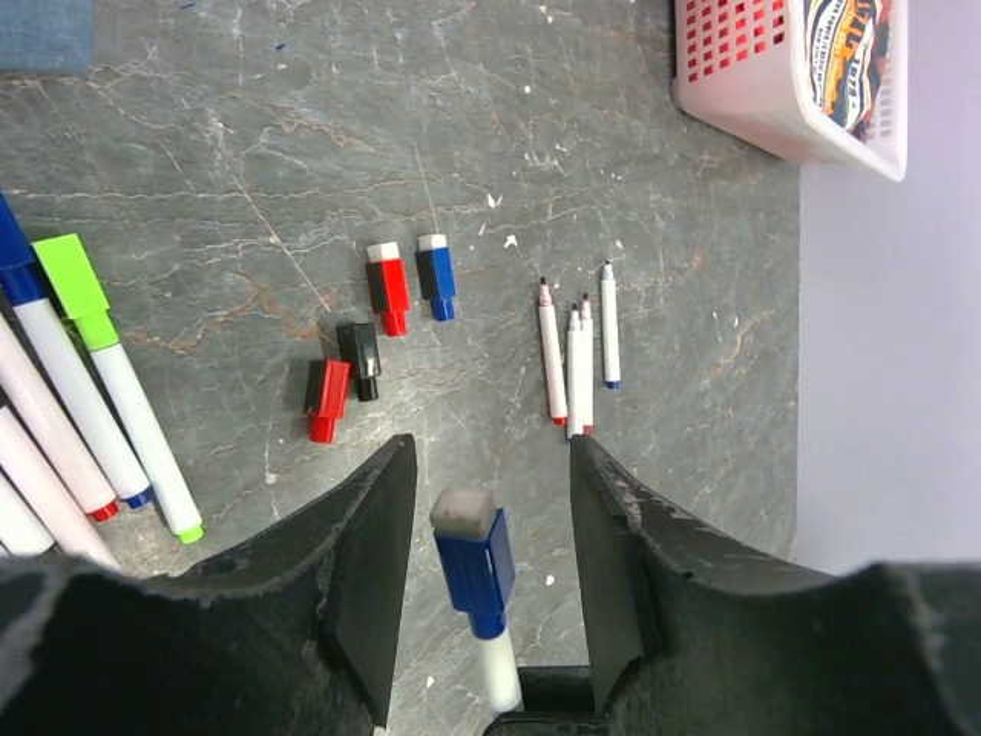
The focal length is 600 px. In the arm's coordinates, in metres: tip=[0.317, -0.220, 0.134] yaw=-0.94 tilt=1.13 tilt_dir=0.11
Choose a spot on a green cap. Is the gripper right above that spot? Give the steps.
Green cap: at (72, 285)
Going straight down, the gripper lands at: (264, 423)
Gap right in the image ≈ -0.066 m
Gap up in the image ≈ 0.046 m
Image right, in the arm's axes = (cos(yaw), sin(yaw)) = (cos(-0.94), sin(-0.94)) = (0.590, -0.808)
Image up, in the arm's axes = (-sin(yaw), cos(yaw)) = (0.808, 0.590)
Move = gap right × image right + gap up × image up = -0.066 × (0.590, -0.808) + 0.046 × (0.808, 0.590) = (-0.002, 0.080) m
New position = tip + move = (0.317, -0.220) + (-0.002, 0.080) = (0.315, -0.140) m
Distance to move = √((-0.002)² + 0.080²) = 0.080 m
Lined up (within 0.02 m)? 0.080 ≥ 0.02, so no
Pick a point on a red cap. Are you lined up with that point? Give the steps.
Red cap: at (388, 292)
Going straight down, the gripper lands at: (264, 423)
Gap right in the image ≈ 0.049 m
Gap up in the image ≈ 0.055 m
Image right, in the arm's axes = (cos(yaw), sin(yaw)) = (cos(-0.94), sin(-0.94)) = (0.590, -0.808)
Image up, in the arm's axes = (-sin(yaw), cos(yaw)) = (0.808, 0.590)
Move = gap right × image right + gap up × image up = 0.049 × (0.590, -0.808) + 0.055 × (0.808, 0.590) = (0.073, -0.007) m
New position = tip + move = (0.317, -0.220) + (0.073, -0.007) = (0.390, -0.227) m
Distance to move = √(0.073² + (-0.007)²) = 0.073 m
Lined up (within 0.02 m)? 0.073 ≥ 0.02, so no
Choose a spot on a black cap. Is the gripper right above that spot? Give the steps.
Black cap: at (359, 359)
Going straight down, the gripper lands at: (264, 423)
Gap right in the image ≈ 0.035 m
Gap up in the image ≈ 0.025 m
Image right, in the arm's axes = (cos(yaw), sin(yaw)) = (cos(-0.94), sin(-0.94)) = (0.590, -0.808)
Image up, in the arm's axes = (-sin(yaw), cos(yaw)) = (0.808, 0.590)
Move = gap right × image right + gap up × image up = 0.035 × (0.590, -0.808) + 0.025 × (0.808, 0.590) = (0.041, -0.014) m
New position = tip + move = (0.317, -0.220) + (0.041, -0.014) = (0.358, -0.234) m
Distance to move = √(0.041² + (-0.014)²) = 0.043 m
Lined up (within 0.02 m)? 0.043 ≥ 0.02, so no
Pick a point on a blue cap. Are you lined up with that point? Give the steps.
Blue cap: at (474, 565)
Going straight down, the gripper lands at: (264, 423)
Gap right in the image ≈ -0.019 m, after correcting for the viewing angle (in raw pixels, the point is right of the landing spot)
Gap up in the image ≈ -0.022 m
Image right, in the arm's axes = (cos(yaw), sin(yaw)) = (cos(-0.94), sin(-0.94)) = (0.590, -0.808)
Image up, in the arm's axes = (-sin(yaw), cos(yaw)) = (0.808, 0.590)
Move = gap right × image right + gap up × image up = -0.019 × (0.590, -0.808) + (-0.022) × (0.808, 0.590) = (-0.029, 0.002) m
New position = tip + move = (0.317, -0.220) + (-0.029, 0.002) = (0.288, -0.218) m
Distance to move = √((-0.029)² + 0.002²) = 0.029 m
Lined up (within 0.02 m)? 0.029 ≥ 0.02, so no
